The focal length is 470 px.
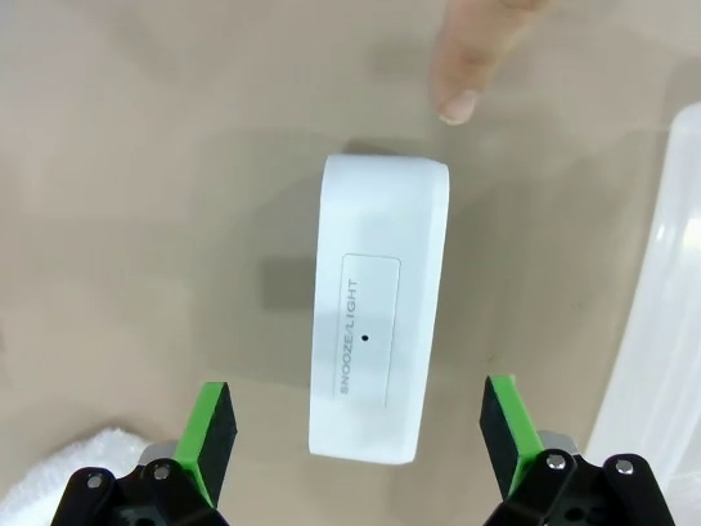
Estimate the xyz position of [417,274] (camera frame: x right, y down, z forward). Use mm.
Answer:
(25, 4, 172)

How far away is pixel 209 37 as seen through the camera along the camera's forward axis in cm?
21.7

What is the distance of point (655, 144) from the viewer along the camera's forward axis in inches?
8.80

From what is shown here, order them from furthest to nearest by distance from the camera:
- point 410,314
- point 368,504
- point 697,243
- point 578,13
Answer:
point 368,504, point 697,243, point 578,13, point 410,314

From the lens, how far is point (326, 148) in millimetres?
231

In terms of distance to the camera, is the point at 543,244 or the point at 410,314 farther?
the point at 543,244

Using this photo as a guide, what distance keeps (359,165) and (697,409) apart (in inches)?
11.95

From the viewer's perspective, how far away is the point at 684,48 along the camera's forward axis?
20.8cm

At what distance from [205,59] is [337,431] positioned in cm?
19.2

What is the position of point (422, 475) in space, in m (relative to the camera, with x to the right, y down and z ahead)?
(0.046, 0.137, 0.280)

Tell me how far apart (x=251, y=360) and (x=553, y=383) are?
181mm

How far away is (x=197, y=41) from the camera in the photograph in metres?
0.218

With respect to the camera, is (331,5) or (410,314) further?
(331,5)

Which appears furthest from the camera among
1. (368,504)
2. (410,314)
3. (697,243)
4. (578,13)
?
(368,504)

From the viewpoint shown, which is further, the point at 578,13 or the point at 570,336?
the point at 570,336

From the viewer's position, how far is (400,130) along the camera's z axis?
0.228 metres

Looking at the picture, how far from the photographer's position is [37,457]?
11.48 inches

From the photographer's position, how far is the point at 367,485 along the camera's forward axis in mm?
283

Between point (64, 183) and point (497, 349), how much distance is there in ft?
0.882

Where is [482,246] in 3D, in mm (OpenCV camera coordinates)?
(70, -9, 241)

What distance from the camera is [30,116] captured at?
8.94 inches

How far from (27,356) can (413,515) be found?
0.289m

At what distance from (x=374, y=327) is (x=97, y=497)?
11.5cm
